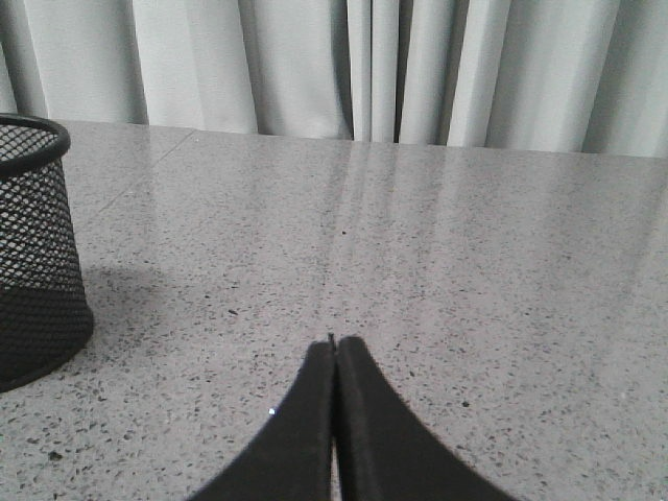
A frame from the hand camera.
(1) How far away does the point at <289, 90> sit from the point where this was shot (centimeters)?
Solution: 62.8
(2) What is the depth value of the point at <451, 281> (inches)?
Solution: 12.4
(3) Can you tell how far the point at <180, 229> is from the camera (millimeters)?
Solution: 360
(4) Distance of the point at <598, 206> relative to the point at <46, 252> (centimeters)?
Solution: 41.1
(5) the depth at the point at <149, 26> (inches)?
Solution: 22.4
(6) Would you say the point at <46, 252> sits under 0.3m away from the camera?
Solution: yes
